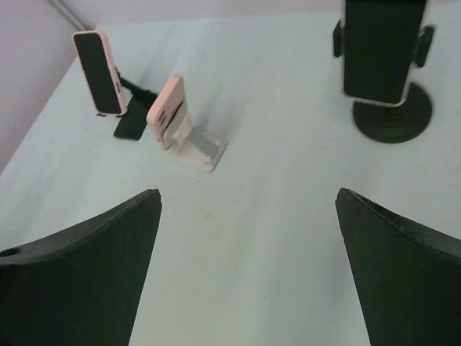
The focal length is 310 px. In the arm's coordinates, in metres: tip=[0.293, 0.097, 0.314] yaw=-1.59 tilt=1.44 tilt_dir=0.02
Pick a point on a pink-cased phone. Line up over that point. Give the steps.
Pink-cased phone: at (171, 98)
Going straight down, the gripper lands at: (325, 287)
Offset right in the picture ≈ -0.148 m
Offset up in the picture ≈ 0.212 m
Picture right, in the arm's axes = (cos(yaw), sin(yaw)) = (cos(-1.59), sin(-1.59)) = (-0.019, -1.000)
Picture up, in the arm's axes = (-sin(yaw), cos(yaw)) = (1.000, -0.019)
Move = offset right × picture right + offset up × picture up = -0.148 × (-0.019, -1.000) + 0.212 × (1.000, -0.019) = (0.215, 0.144) m
New position = tip + move = (0.293, 0.097) + (0.215, 0.144) = (0.508, 0.241) m
Distance to move = √(0.215² + 0.144²) = 0.259 m
Already lined up (within 0.02 m)? 0.259 ≥ 0.02, so no
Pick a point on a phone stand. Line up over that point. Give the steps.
Phone stand: at (198, 141)
Going straight down, the gripper lands at: (325, 287)
Offset right in the picture ≈ -0.162 m
Offset up in the picture ≈ 0.214 m
Picture right, in the arm's axes = (cos(yaw), sin(yaw)) = (cos(-1.59), sin(-1.59)) = (-0.019, -1.000)
Picture up, in the arm's axes = (-sin(yaw), cos(yaw)) = (1.000, -0.019)
Move = offset right × picture right + offset up × picture up = -0.162 × (-0.019, -1.000) + 0.214 × (1.000, -0.019) = (0.217, 0.158) m
New position = tip + move = (0.293, 0.097) + (0.217, 0.158) = (0.510, 0.255) m
Distance to move = √(0.217² + 0.158²) = 0.268 m
Already lined up (within 0.02 m)? 0.268 ≥ 0.02, so no
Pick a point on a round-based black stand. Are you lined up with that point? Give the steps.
Round-based black stand: at (385, 124)
Going straight down, the gripper lands at: (325, 287)
Offset right in the picture ≈ 0.115 m
Offset up in the picture ≈ 0.209 m
Picture right, in the arm's axes = (cos(yaw), sin(yaw)) = (cos(-1.59), sin(-1.59)) = (-0.019, -1.000)
Picture up, in the arm's axes = (-sin(yaw), cos(yaw)) = (1.000, -0.019)
Move = offset right × picture right + offset up × picture up = 0.115 × (-0.019, -1.000) + 0.209 × (1.000, -0.019) = (0.207, -0.119) m
New position = tip + move = (0.293, 0.097) + (0.207, -0.119) = (0.500, -0.022) m
Distance to move = √(0.207² + (-0.119)²) = 0.239 m
Lined up (within 0.02 m)? 0.239 ≥ 0.02, so no
